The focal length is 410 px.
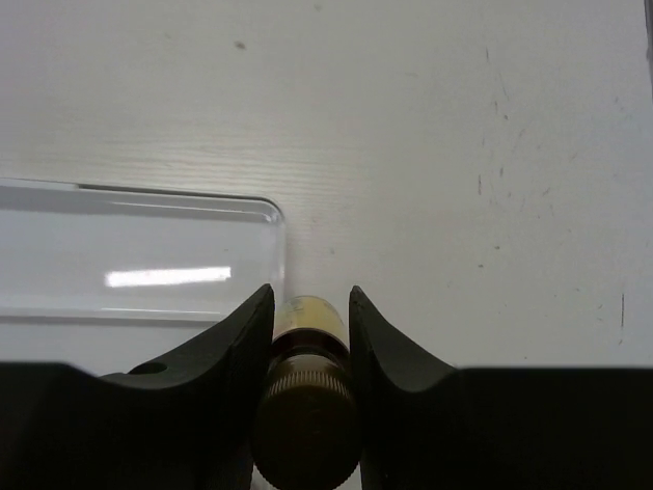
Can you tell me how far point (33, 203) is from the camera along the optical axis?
279 mm

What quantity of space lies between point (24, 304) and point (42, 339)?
2.7 centimetres

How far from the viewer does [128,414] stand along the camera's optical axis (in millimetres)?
46

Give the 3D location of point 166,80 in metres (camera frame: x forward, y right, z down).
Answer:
(0.314, -0.123, -0.127)

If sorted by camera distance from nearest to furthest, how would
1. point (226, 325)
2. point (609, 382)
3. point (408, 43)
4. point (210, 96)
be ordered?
point (609, 382) < point (226, 325) < point (210, 96) < point (408, 43)

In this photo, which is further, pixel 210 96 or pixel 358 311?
pixel 210 96

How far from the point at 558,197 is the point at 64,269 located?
15.84 inches

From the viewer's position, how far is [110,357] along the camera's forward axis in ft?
0.929

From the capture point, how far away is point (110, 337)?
0.933 ft

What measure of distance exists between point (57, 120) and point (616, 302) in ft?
1.589

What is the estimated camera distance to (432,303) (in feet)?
1.088

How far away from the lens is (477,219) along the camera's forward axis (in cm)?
34.5

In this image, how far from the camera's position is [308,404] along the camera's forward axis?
0.286 ft

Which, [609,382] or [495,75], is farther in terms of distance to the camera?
[495,75]

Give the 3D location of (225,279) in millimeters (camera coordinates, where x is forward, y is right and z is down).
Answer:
(301, -74, 26)

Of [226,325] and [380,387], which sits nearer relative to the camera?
[380,387]

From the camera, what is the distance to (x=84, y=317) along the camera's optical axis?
0.282m

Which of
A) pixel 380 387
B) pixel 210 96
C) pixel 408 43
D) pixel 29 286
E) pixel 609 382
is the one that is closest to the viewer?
pixel 609 382

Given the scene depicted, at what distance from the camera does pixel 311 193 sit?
12.75 inches

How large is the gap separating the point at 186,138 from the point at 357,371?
0.273 metres

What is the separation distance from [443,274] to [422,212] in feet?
0.179

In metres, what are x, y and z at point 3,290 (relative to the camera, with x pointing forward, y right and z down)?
(0.275, -0.220, 0.031)

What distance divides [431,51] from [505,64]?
0.071m
